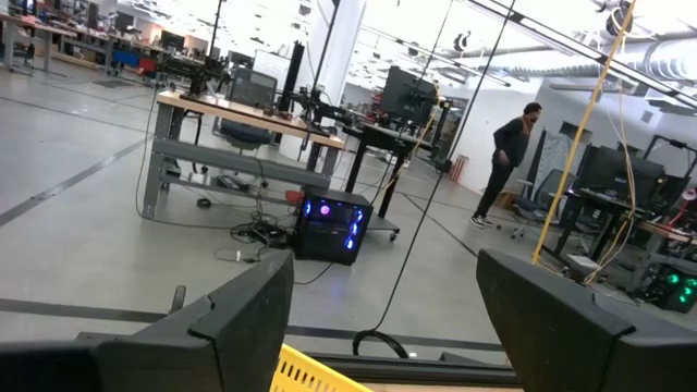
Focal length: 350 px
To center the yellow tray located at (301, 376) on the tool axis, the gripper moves 0.055 metres left and 0.198 metres down.
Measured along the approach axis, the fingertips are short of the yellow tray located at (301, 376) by 0.143 metres.
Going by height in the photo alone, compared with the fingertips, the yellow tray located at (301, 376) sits lower.
